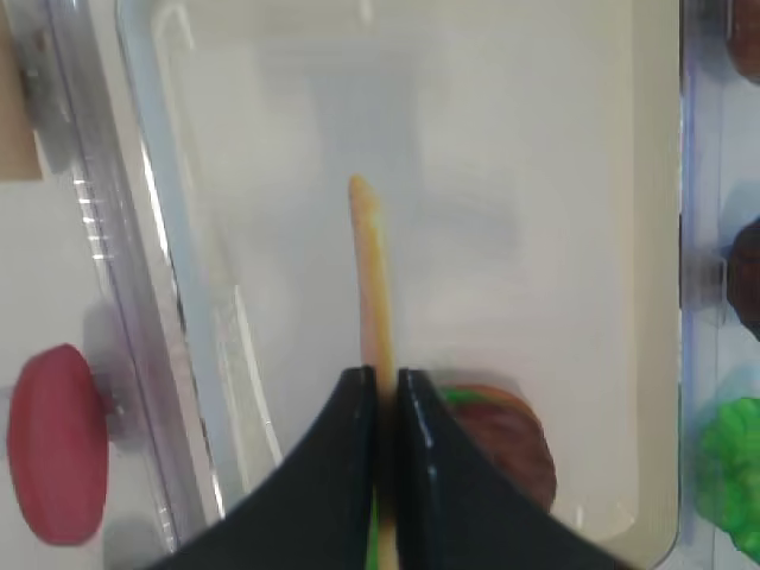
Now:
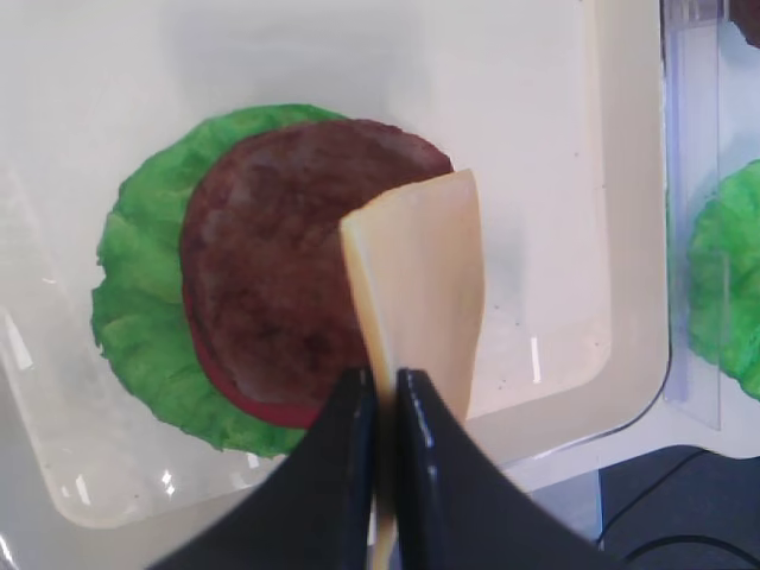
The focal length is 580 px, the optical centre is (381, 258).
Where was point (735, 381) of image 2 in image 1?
[728, 536]
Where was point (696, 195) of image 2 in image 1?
[702, 413]
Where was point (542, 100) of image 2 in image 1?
[596, 359]
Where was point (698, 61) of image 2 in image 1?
[705, 329]
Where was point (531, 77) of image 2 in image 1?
[589, 346]
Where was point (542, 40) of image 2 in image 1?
[597, 324]
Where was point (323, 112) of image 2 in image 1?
[462, 394]
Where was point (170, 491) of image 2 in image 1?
out of view
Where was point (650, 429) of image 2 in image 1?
[665, 567]
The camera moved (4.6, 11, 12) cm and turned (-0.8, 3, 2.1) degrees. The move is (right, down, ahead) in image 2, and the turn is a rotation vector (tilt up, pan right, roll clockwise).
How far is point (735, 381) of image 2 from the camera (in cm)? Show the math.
Same point in image 1: (728, 536)
Lens distortion: small
Without the rotation = (728, 536) rotated by (0.8, -3, -2.1) degrees = (695, 506)
Disparity in y = 506 − 381 = 125 px
Pixels from centre = 506 − 258 = 248 px
Depth = (focal length × move down − pixels from centre × move ahead) / disparity = (580 × 11 − 248 × 12) / 125 = (6380 − 2976) / 125 = 3404 / 125 = 27.2 cm
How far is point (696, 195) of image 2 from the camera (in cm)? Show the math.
Same point in image 1: (702, 413)
Lens distortion: small
Without the rotation = (702, 413) rotated by (0.8, -3, -2.1) degrees = (667, 389)
Disparity in y = 389 − 195 = 194 px
Pixels from centre = 389 − 258 = 131 px
Depth = (focal length × move down − pixels from centre × move ahead) / disparity = (580 × 11 − 131 × 12) / 194 = (6380 − 1572) / 194 = 4808 / 194 = 24.8 cm
